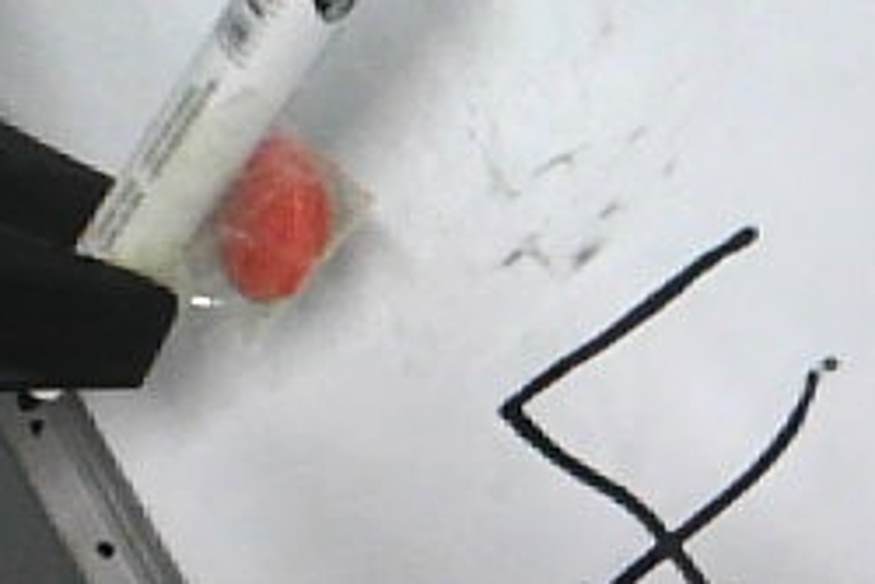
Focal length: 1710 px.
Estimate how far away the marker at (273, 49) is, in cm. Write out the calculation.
Actual span ≈ 1.5 cm
Edges: (222, 16), (307, 72)
Apparent span = sqrt((307 - 222)^2 + (72 - 16)^2) = 102 px
Distance = focal length * actual span / apparent span = 1710 * 1.5 / 102 = 25.1 cm
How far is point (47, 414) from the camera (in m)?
0.335
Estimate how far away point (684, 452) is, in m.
0.256
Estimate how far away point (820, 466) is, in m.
0.244
